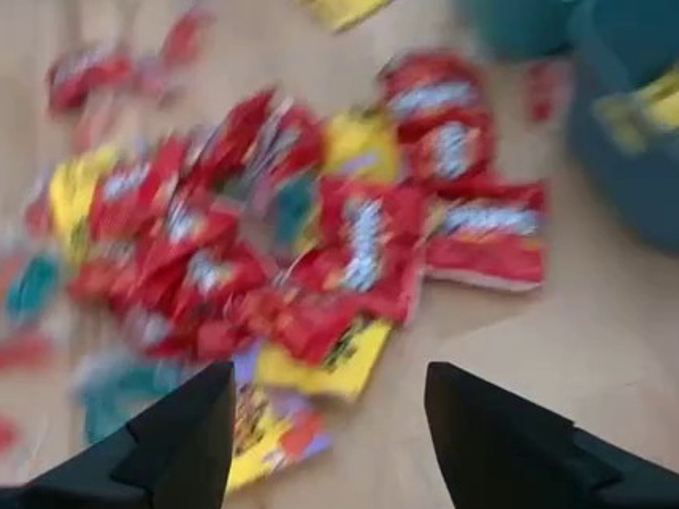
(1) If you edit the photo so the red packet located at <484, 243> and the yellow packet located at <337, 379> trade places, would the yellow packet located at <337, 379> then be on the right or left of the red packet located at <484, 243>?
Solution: right
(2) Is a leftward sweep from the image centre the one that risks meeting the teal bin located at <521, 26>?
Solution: no
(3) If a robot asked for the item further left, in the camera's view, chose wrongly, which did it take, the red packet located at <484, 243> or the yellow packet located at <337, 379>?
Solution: the red packet
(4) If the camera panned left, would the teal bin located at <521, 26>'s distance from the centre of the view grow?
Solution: yes
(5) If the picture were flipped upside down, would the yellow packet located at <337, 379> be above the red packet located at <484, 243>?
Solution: yes
